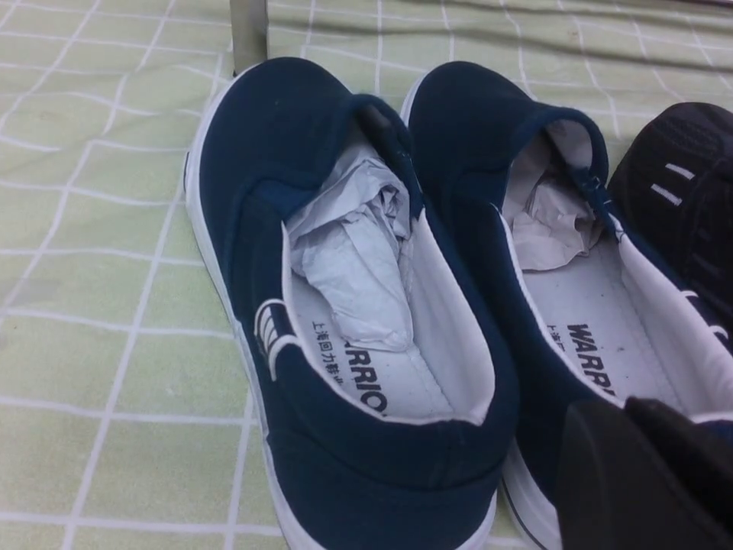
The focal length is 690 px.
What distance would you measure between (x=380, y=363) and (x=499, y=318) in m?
0.044

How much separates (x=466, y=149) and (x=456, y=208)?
26 mm

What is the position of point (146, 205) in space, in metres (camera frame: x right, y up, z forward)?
(-0.103, 0.033, 0.321)

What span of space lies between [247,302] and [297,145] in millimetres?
68

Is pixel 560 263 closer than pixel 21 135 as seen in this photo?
Yes

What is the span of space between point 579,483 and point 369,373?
0.131 m

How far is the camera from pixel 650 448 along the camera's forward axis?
0.328 feet

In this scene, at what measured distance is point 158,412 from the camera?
243 millimetres

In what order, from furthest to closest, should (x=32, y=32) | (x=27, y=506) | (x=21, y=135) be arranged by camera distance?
(x=32, y=32) > (x=21, y=135) > (x=27, y=506)

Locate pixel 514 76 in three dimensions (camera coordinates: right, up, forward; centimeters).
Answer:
(9.6, 12.9, 45.3)

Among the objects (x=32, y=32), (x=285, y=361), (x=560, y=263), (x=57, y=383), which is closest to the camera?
(x=285, y=361)

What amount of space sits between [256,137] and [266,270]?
8.1 centimetres

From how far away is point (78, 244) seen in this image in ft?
0.977

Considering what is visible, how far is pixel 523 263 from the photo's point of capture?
0.289m

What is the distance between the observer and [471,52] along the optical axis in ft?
1.529

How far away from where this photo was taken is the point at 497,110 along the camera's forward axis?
0.270 m

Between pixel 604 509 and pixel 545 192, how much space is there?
0.671 feet

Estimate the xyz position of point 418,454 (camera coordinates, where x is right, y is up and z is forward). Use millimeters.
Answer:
(12, -42, 159)

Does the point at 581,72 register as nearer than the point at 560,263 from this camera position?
No

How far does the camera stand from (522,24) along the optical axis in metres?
0.506

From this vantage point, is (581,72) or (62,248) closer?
(62,248)

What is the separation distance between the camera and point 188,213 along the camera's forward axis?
320mm

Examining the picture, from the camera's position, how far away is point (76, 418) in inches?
9.35
